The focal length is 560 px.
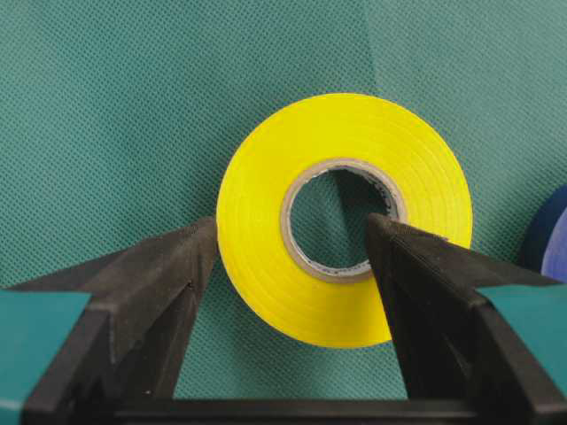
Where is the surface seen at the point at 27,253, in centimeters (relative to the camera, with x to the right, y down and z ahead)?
(-8.1, 1.5, 18.4)

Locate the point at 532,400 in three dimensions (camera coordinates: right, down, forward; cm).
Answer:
(3.7, 2.7, 8.0)

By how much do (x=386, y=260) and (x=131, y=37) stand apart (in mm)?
110

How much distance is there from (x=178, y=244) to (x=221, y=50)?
0.074 metres

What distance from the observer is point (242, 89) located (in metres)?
0.183

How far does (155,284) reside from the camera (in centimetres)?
11.8

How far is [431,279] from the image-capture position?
0.113 metres

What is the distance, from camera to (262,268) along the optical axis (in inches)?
6.43

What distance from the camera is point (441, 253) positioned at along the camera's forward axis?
123 millimetres

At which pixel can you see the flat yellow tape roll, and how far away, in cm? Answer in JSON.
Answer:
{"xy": [344, 217], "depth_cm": 18.1}

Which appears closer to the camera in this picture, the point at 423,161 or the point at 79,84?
the point at 423,161

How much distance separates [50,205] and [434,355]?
129mm

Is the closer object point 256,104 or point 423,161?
point 423,161

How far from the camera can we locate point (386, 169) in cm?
16.3

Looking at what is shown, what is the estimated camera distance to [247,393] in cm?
18.2

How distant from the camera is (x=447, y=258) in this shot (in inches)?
4.70

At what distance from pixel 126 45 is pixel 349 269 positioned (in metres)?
0.102

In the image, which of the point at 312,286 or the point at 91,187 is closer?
the point at 312,286
